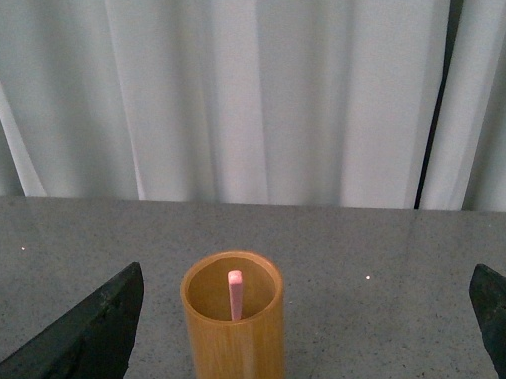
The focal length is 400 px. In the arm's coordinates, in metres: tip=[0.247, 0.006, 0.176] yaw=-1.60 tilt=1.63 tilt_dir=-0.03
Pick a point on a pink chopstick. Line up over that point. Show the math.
Pink chopstick: pixel (235, 294)
Going straight down, the gripper lands: below the picture
Offset right in the picture: about -0.029 m
Offset up in the picture: about 0.093 m
Picture right, in the arm's axes = (cos(yaw), sin(yaw)) = (cos(-1.60), sin(-1.60)) = (-0.029, -1.000)
Picture up, in the arm's axes = (-sin(yaw), cos(yaw)) = (1.000, -0.029)
Move = offset right * picture right + offset up * picture up = -0.029 * (-0.029, -1.000) + 0.093 * (1.000, -0.029) = (0.094, 0.026) m
Target = tip + move = (0.247, 0.006) + (0.094, 0.026) = (0.341, 0.032) m
Length of the move = sqrt(0.094^2 + 0.026^2) = 0.098 m
Lined up before the move (within 0.02 m)? 0.098 >= 0.02, so no
